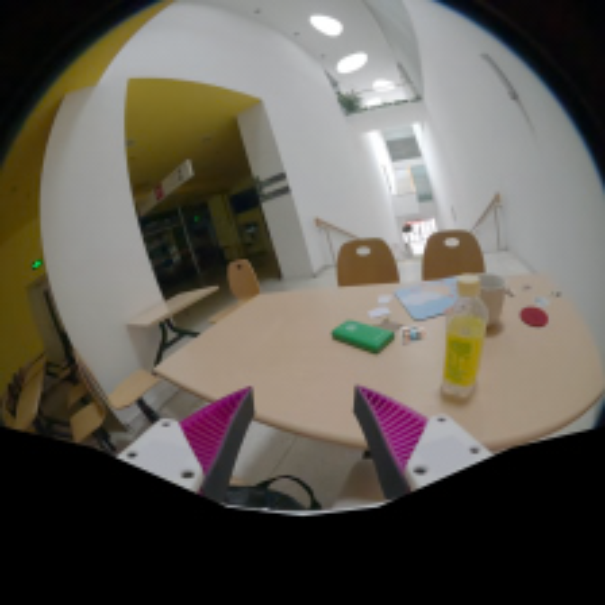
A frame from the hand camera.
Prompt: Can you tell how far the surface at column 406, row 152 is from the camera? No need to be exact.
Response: ~6.0 m

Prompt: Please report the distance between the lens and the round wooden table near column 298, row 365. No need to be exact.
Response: ~0.5 m

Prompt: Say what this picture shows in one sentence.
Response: A wide-angle view from a gripper shows a wooden table with several small items on it in a bright indoor space with white walls.

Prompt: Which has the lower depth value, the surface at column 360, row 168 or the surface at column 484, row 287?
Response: the surface at column 484, row 287

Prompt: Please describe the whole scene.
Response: A gripper with pink ridged fingers faces a light wooden table holding a bottle with yellow on it, a cup, a green object, a pale blue sheet and a red disc. Wooden chairs stand around the table. Behind it are tall white walls, a yellow area on the left and round ceiling lights.

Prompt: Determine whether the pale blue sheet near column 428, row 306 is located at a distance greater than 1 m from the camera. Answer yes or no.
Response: no

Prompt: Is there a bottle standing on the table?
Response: Yes, there is.

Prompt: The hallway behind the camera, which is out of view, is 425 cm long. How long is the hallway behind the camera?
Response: 425 cm

